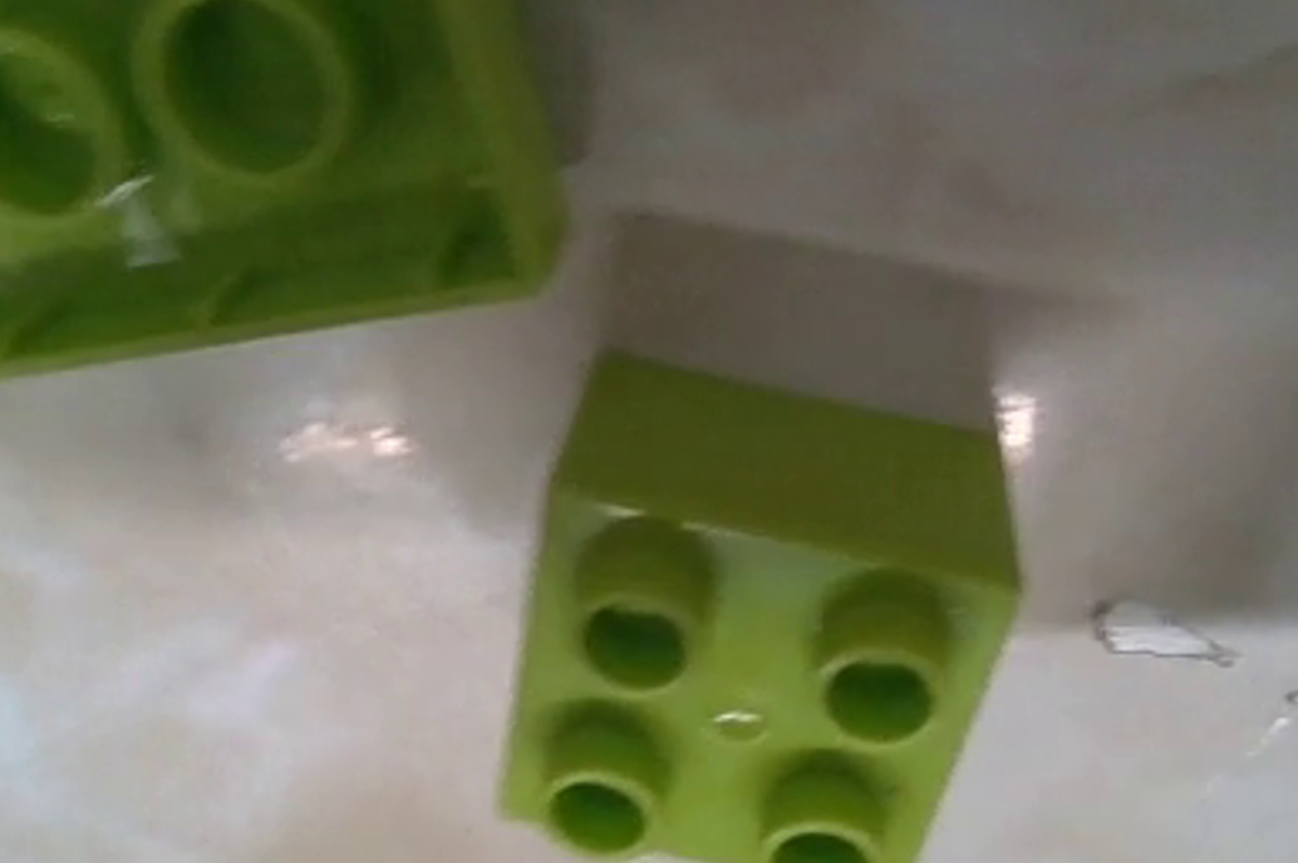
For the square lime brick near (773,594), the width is 0.03 meters.
